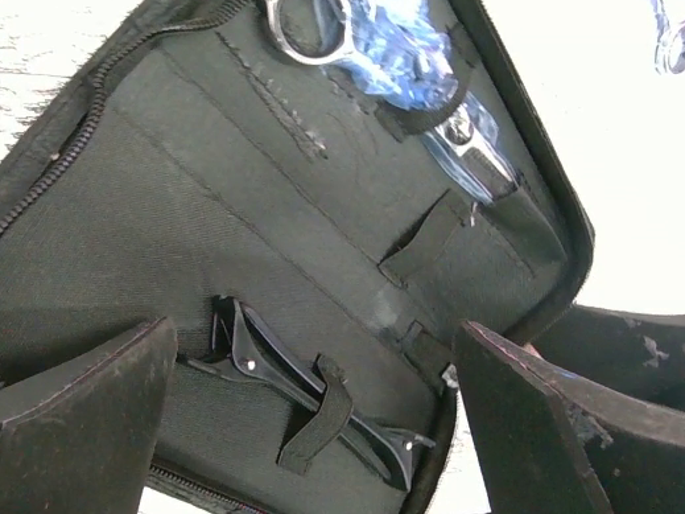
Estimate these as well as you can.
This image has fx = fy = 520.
> What's the distance to the pouch at (172, 213) from the camera position? [cm] Format: JSON
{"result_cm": 15.6}
> Tell me: the slim black clip at (304, 391) or the surface at (397, 416), which is nearer the camera? Format: JSON
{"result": "slim black clip at (304, 391)"}
> What is the range offset of the surface at (246, 427) behind the surface at (56, 97)? [cm] Format: JSON
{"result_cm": 5.1}
> What is the range offset of the surface at (325, 212) behind the surface at (114, 300)? [cm] Format: JSON
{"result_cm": 3.9}
> Could you check if the surface at (283, 379) is closer to the camera than 10 centimetres? Format: JSON
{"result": false}
> distance camera the surface at (333, 395)
[cm] Format: JSON
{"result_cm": 20.2}
